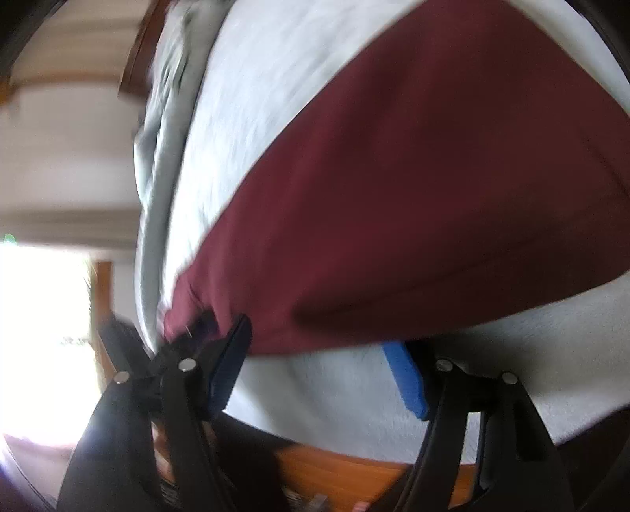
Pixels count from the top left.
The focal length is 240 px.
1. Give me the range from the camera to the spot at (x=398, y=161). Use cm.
10.1
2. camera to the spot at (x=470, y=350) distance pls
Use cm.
8.5
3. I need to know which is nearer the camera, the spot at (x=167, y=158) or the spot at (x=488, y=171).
spot at (x=488, y=171)
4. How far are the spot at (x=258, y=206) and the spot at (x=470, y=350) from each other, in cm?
17.2
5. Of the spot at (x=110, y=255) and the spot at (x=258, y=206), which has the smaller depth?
spot at (x=258, y=206)
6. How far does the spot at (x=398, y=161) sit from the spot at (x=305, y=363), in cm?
14.7
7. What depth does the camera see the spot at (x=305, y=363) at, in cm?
16.8
